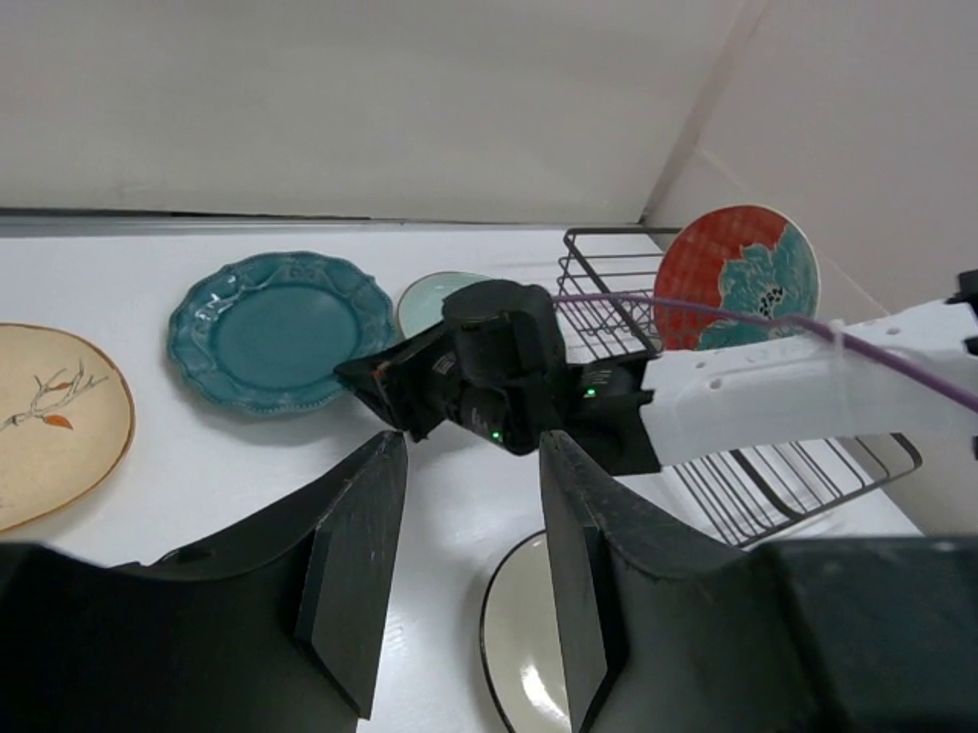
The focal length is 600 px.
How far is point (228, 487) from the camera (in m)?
0.47
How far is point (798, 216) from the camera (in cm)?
85.6
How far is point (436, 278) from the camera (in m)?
0.71
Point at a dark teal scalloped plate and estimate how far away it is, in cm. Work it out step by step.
Position in the image: (263, 329)
Opposite edges: (168, 332), (395, 332)
Span in pixels = 395 - 168 = 227 px
True span: about 20.6 cm
Depth = focal length * true span / span in pixels = 600 * 20.6 / 227 = 54.4 cm
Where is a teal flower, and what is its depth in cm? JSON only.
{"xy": [772, 283], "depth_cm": 66.9}
